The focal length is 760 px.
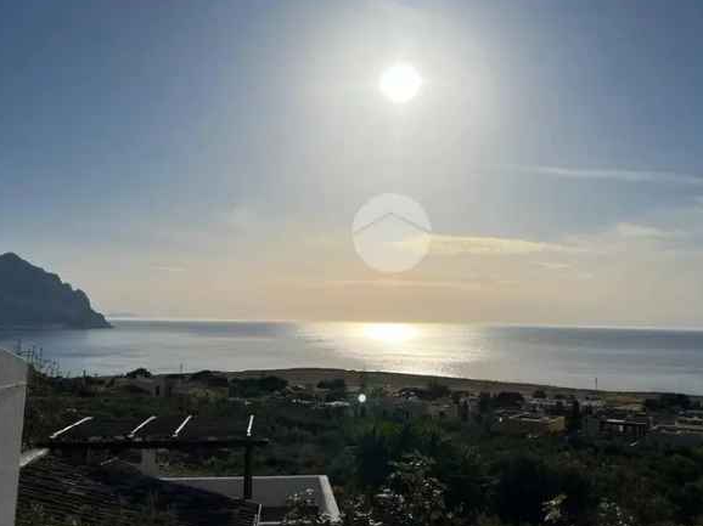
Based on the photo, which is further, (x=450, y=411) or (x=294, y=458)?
(x=450, y=411)

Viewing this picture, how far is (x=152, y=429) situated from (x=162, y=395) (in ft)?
70.5

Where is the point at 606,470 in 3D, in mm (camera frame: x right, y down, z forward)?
(6517, 5318, 19436)

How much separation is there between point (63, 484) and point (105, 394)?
21139 millimetres

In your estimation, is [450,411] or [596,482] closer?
[596,482]

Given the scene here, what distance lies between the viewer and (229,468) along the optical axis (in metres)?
18.4

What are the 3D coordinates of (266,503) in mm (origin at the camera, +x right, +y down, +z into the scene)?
(-1361, 3905, 12657)

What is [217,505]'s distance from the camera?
9502mm

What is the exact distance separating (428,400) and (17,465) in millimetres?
39465

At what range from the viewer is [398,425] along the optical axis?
14.6 m

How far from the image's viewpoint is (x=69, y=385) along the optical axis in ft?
99.1

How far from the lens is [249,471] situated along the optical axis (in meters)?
11.4

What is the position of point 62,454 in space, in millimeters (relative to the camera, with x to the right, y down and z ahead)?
(-3835, 2554, 10504)

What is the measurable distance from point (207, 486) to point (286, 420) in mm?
14400

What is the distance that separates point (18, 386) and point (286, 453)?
17499 millimetres

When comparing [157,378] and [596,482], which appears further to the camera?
[157,378]

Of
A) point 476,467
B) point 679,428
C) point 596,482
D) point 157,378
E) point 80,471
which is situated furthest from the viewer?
point 157,378

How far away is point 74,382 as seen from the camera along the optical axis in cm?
3268

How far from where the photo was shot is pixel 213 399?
31.6 metres

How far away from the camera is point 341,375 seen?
233 feet

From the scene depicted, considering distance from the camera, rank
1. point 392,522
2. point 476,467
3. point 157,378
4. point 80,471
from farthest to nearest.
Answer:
point 157,378
point 476,467
point 80,471
point 392,522

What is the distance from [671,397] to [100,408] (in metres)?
38.6

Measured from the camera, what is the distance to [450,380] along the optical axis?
7047 centimetres
